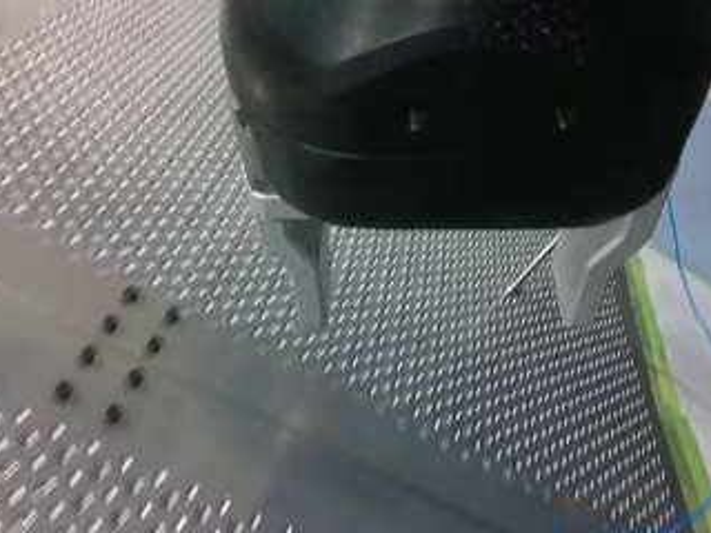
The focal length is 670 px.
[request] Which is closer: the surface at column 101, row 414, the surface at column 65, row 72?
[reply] the surface at column 101, row 414
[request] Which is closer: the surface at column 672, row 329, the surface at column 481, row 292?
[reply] the surface at column 481, row 292
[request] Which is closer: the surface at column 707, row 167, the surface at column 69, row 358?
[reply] the surface at column 69, row 358
